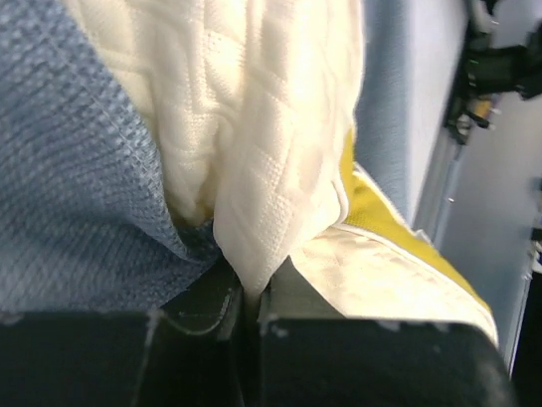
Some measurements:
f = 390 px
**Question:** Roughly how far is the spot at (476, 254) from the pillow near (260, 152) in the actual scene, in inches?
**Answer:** 25.6

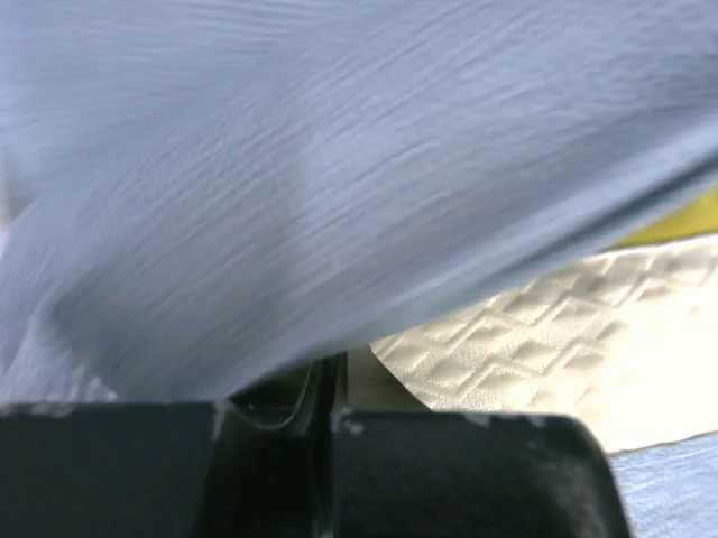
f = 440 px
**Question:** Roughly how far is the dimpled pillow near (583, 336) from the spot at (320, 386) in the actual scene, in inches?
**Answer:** 3.4

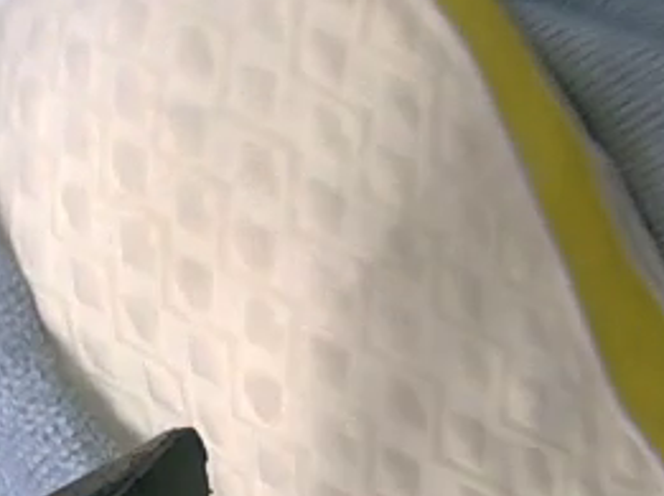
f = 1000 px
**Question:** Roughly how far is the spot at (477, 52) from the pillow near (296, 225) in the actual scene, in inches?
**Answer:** 2.0

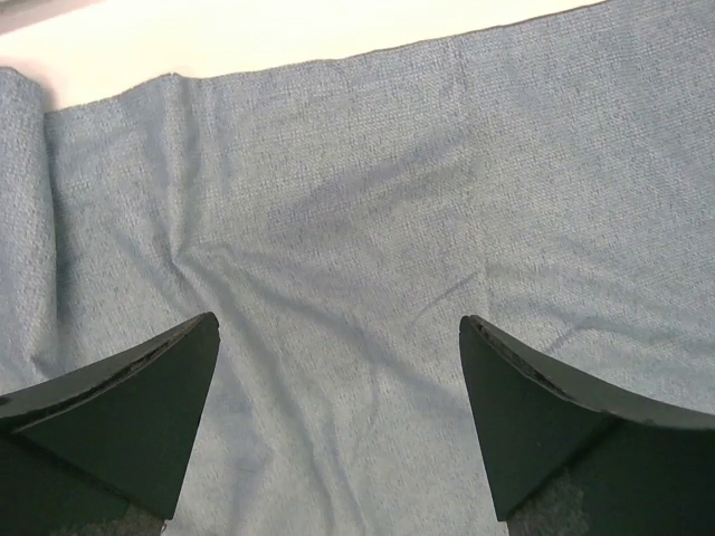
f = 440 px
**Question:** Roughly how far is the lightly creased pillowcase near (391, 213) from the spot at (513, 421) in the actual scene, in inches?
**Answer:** 9.0

